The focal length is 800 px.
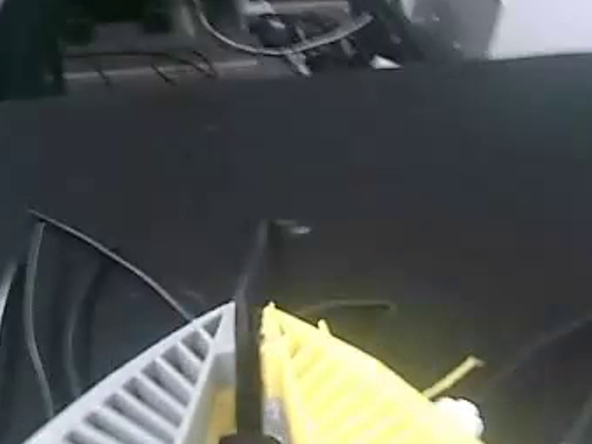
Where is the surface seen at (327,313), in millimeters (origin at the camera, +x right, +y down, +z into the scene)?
(14, 41, 358)

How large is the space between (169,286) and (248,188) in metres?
0.07

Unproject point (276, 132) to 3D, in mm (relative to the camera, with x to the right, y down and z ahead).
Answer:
(-11, -49, 437)

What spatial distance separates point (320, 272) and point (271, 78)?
14.6 centimetres

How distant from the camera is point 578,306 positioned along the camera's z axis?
0.37 metres

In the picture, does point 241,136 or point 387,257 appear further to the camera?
point 241,136

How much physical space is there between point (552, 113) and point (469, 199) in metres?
0.10

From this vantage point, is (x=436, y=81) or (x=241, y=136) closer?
(x=241, y=136)

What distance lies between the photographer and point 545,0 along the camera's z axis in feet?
3.44

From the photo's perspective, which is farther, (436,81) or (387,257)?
(436,81)

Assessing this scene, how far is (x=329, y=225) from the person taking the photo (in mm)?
394

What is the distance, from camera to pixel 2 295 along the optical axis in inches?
13.79

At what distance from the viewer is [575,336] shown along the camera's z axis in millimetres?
361

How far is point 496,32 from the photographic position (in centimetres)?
116.7

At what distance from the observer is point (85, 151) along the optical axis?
0.41 metres

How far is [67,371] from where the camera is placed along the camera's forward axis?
1.074 ft

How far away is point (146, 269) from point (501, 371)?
163 mm
